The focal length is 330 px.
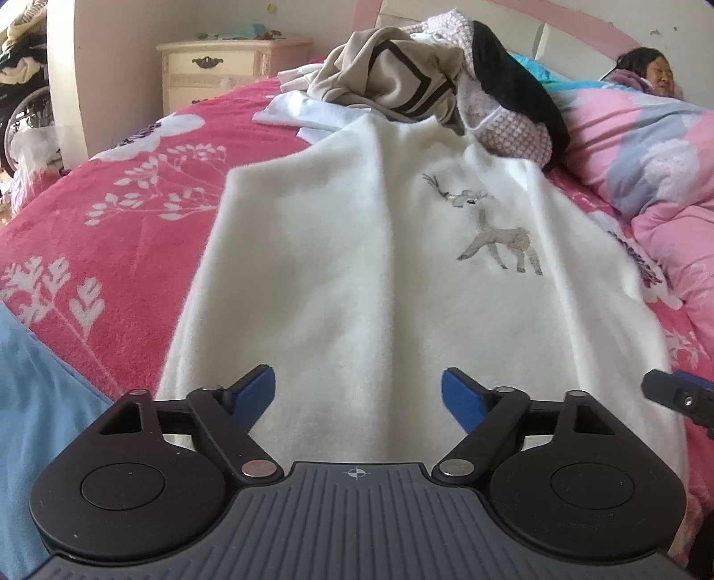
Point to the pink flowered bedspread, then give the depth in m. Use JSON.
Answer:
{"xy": [112, 214], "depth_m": 0.250}

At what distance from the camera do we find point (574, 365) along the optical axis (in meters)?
0.217

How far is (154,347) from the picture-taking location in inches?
7.13

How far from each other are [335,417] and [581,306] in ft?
0.762

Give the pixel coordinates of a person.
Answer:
(652,76)

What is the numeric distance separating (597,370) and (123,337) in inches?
13.35

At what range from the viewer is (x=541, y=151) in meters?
0.493

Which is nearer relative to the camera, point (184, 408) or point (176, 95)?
point (184, 408)

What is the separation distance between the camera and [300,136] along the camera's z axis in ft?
1.395

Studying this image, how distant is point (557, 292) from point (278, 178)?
284mm

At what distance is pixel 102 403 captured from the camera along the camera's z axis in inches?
5.35

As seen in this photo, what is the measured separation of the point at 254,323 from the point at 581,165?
26.67 inches

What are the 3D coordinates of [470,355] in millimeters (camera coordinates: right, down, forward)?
(76, 42, 215)

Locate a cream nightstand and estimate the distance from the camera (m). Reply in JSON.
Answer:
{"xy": [223, 67], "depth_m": 0.954}

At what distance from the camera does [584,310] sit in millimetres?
246

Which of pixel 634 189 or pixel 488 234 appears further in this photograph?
pixel 634 189

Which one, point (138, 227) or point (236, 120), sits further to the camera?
point (236, 120)

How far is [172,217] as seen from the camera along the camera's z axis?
0.262 meters

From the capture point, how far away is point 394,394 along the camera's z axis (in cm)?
18.7

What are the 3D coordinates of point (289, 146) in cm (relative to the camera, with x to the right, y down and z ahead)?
(-9.0, -19.5, 40.4)
